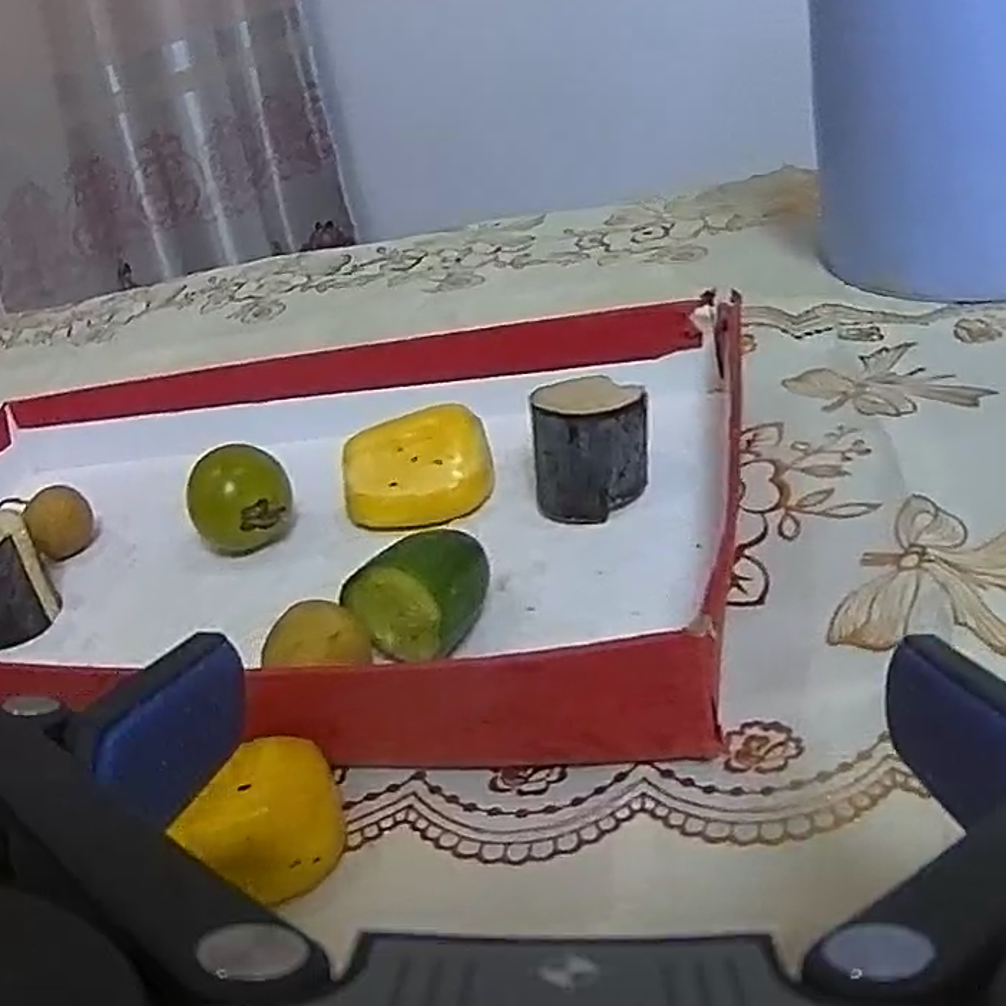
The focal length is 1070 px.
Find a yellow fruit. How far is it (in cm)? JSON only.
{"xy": [314, 631], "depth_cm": 24.2}
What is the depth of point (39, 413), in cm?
43.0
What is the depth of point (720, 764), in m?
0.217
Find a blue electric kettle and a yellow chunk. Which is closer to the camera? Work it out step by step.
Blue electric kettle: pixel (975, 101), depth ≈ 40.4 cm
Yellow chunk: pixel (419, 469), depth ≈ 32.8 cm
Compare the depths: 32.8 < 40.4
Answer: yellow chunk
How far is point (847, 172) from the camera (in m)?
0.458
